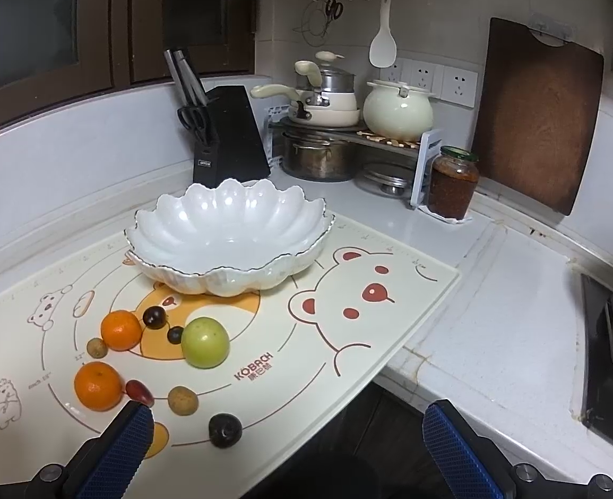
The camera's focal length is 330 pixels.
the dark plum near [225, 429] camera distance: 22 centimetres
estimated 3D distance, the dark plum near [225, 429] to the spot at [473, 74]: 82 centimetres
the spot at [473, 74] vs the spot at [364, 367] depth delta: 30 centimetres
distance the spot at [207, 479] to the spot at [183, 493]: 2 centimetres
